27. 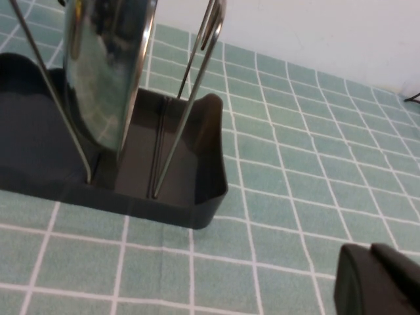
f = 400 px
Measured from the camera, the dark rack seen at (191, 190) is 35.5 cm away.
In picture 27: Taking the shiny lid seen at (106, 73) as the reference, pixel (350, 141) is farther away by 32.6 cm.
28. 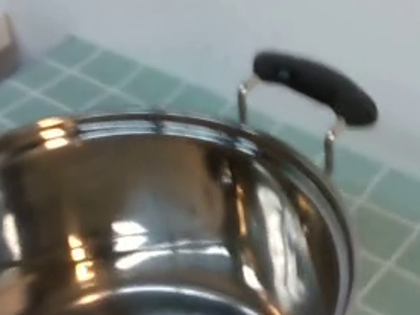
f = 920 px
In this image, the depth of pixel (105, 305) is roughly 55.1 cm.
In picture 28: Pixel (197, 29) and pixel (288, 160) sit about 25.6 cm from each other.
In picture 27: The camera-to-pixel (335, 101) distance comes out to 60.8 cm.
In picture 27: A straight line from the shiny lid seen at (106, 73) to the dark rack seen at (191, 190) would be 16.9 cm long.
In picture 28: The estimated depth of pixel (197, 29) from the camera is 70.2 cm.
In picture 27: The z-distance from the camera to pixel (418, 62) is 68.3 cm.
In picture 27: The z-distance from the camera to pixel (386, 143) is 56.2 cm.
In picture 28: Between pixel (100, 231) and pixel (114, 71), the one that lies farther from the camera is pixel (114, 71).
